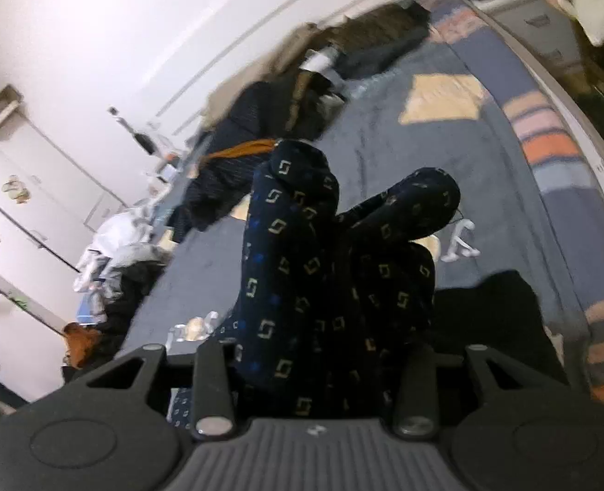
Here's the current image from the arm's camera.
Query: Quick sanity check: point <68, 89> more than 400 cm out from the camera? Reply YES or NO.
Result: NO
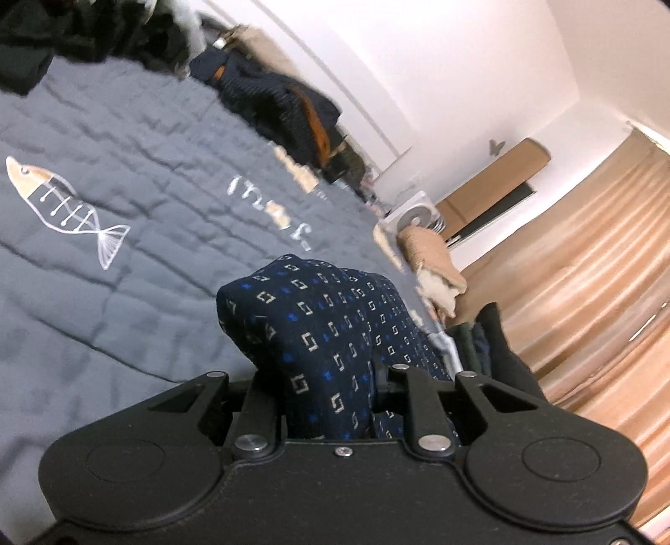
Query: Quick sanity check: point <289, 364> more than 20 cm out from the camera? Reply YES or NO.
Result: NO
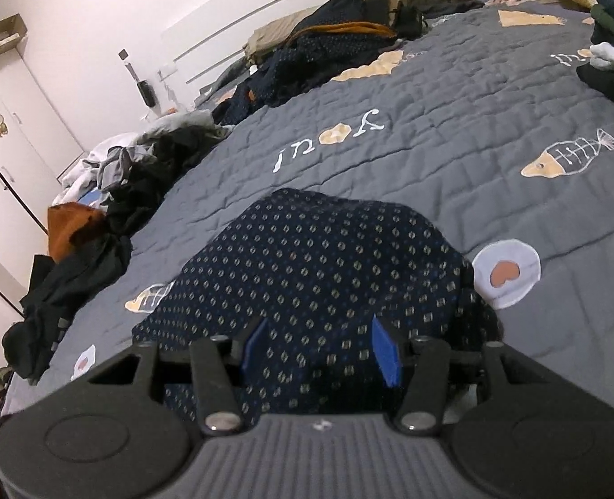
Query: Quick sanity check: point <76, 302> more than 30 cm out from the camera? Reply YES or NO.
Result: YES
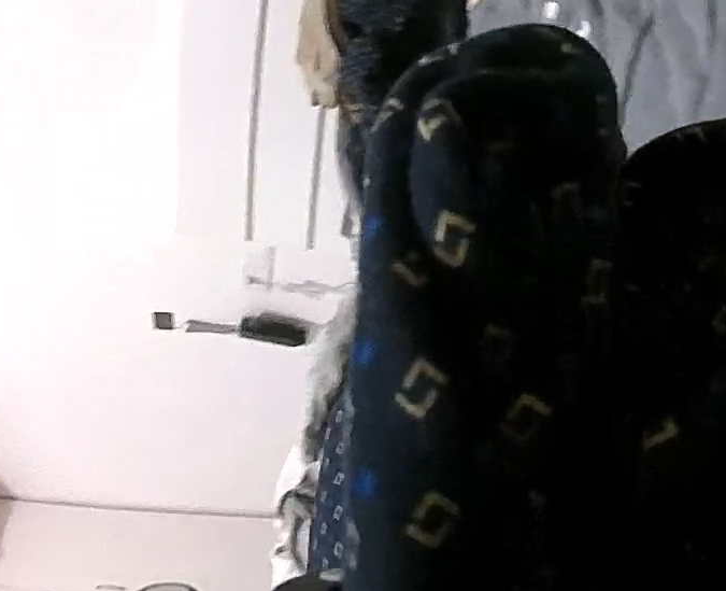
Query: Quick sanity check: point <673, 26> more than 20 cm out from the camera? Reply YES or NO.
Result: YES
